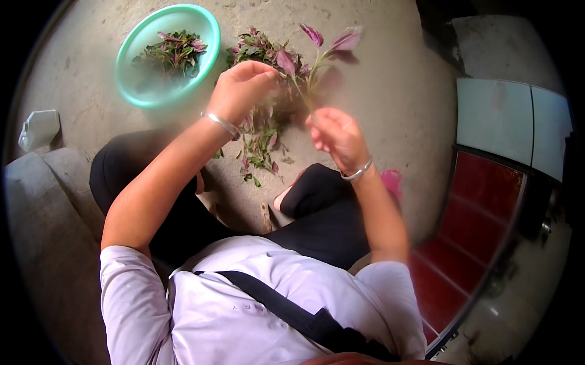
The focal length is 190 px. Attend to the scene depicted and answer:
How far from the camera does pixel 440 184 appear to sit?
111.2 cm

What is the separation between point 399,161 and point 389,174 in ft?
0.47

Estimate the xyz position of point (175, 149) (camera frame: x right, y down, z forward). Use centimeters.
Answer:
(-12.5, -3.4, 17.4)

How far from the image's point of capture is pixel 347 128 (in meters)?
0.26

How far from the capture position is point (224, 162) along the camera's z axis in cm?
62.2

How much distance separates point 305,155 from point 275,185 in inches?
6.62

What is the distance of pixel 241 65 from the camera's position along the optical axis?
205 mm

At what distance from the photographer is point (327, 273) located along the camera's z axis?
21.8 centimetres

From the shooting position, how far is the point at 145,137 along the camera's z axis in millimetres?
535

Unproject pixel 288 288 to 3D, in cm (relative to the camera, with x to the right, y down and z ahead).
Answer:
(-0.4, 12.7, 19.4)

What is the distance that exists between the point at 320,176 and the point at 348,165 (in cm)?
28.0

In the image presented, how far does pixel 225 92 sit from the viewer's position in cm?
18.7

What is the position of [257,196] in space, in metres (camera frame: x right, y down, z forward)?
(-0.126, 0.059, 0.702)

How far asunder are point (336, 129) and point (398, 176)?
84.8cm

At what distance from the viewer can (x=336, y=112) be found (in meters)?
0.27

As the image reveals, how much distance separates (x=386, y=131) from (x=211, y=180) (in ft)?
2.71

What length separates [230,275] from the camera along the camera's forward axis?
197 mm

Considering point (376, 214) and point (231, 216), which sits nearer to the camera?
point (376, 214)

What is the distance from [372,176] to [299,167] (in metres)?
0.47
